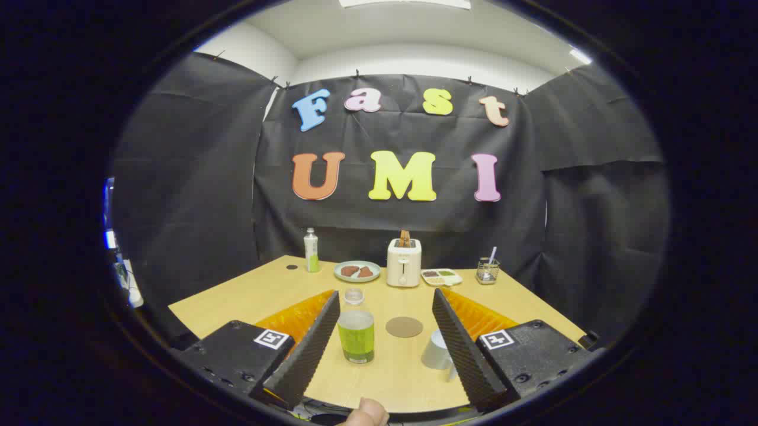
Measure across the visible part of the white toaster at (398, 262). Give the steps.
Real size ~ 11.8 cm
Edges: (387, 262), (420, 263)
Size in pixels = sqrt((420 - 387)**2 + (263 - 262)**2) = 33 px
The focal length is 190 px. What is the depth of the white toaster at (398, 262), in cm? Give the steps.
Distance = focal length * real size / size in pixels = 190 * 11.8 / 33 = 67.9 cm
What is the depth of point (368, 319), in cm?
24.6
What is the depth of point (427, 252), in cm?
92.4
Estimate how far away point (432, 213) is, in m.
0.927
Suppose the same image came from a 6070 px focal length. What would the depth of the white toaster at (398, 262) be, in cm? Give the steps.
Distance = focal length * real size / size in pixels = 6070 * 11.8 / 33 = 2170.5 cm
